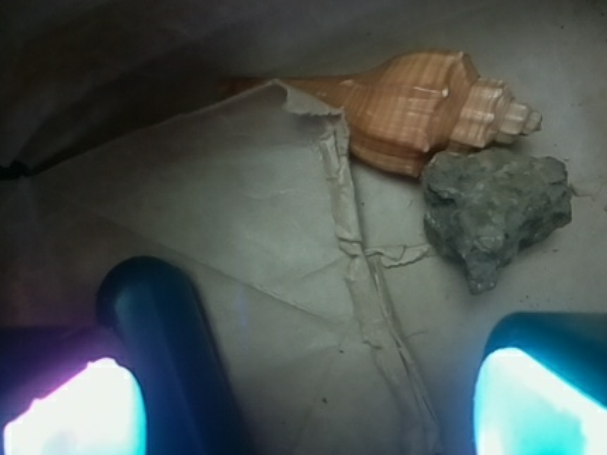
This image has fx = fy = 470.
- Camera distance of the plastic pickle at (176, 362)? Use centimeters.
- 11.7 centimeters from the camera.
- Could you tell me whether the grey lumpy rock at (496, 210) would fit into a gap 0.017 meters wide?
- nope
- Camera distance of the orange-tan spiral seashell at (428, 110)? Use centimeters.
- Roughly 11.0 centimeters.
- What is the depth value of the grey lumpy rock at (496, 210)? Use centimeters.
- About 10.3 centimeters from the camera.
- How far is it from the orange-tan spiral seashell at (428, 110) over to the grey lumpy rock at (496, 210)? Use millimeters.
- Close to 28 millimeters.
